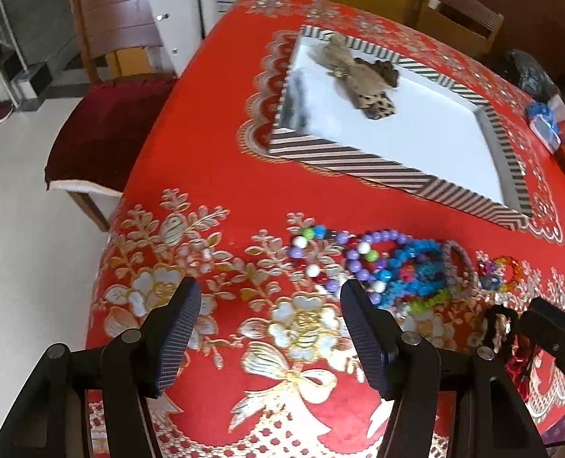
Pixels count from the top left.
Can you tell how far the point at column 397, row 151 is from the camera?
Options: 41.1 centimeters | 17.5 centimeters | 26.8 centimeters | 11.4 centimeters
26.8 centimeters
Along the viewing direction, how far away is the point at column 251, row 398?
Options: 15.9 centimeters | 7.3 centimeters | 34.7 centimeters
15.9 centimeters
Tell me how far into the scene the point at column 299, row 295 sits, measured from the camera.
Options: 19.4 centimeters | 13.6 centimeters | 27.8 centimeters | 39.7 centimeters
19.4 centimeters
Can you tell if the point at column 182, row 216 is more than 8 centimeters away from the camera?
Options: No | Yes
Yes
